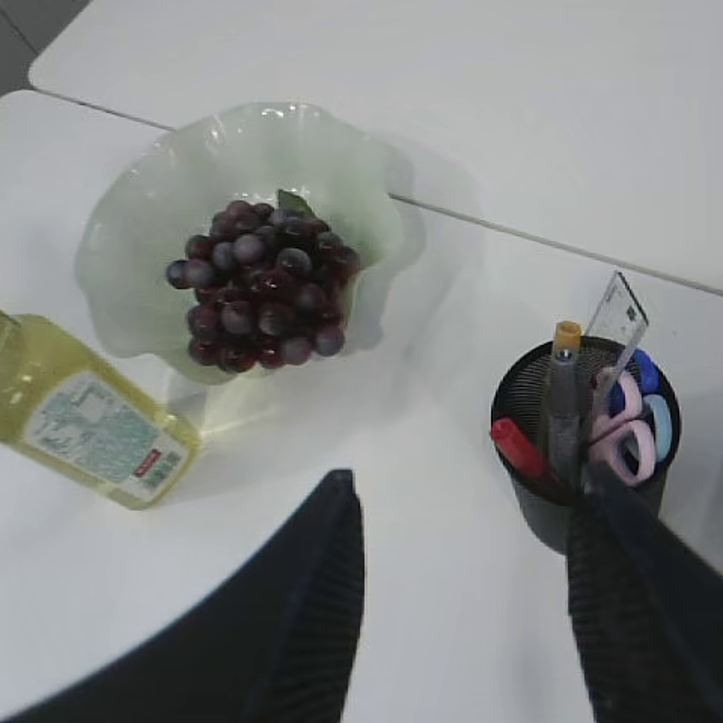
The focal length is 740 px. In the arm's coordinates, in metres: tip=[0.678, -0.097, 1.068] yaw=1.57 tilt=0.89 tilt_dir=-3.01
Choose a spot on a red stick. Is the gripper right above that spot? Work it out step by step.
Red stick: pixel (517, 446)
Where the gripper would land: (544, 627)
Offset right in the picture ≈ -0.002 m
Offset up in the picture ≈ 0.061 m
Picture right, in the arm's axes = (cos(yaw), sin(yaw)) = (cos(1.57), sin(1.57)) = (0.001, 1.000)
Picture up, in the arm's axes = (-sin(yaw), cos(yaw)) = (-1.000, 0.001)
Move = offset right × picture right + offset up × picture up = -0.002 × (0.001, 1.000) + 0.061 × (-1.000, 0.001) = (-0.061, -0.002) m
New position = tip + move = (0.678, -0.097) + (-0.061, -0.002) = (0.617, -0.099) m
Distance to move = √((-0.061)² + (-0.002)²) = 0.061 m
Lined up (within 0.02 m)? 0.061 ≥ 0.02, so no
